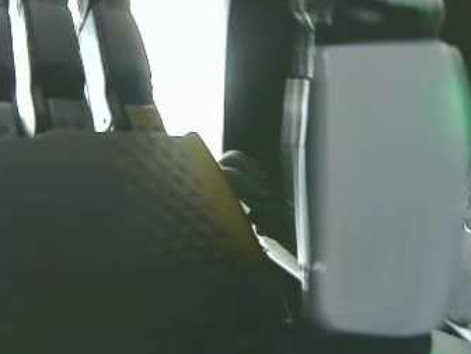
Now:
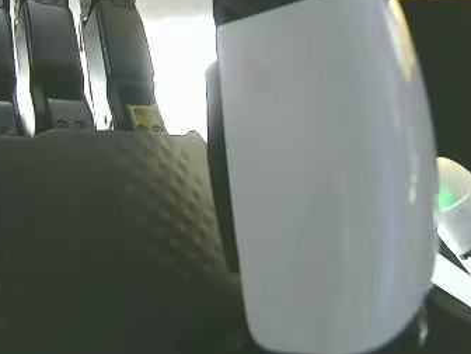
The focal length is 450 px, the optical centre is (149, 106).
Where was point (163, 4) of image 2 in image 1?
out of view
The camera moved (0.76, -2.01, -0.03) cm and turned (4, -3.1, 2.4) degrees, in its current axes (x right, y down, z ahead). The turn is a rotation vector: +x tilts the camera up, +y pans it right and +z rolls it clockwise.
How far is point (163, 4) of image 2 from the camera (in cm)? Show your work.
In image 1: out of view, so can't triangulate
Depth ≈ 47.1 cm
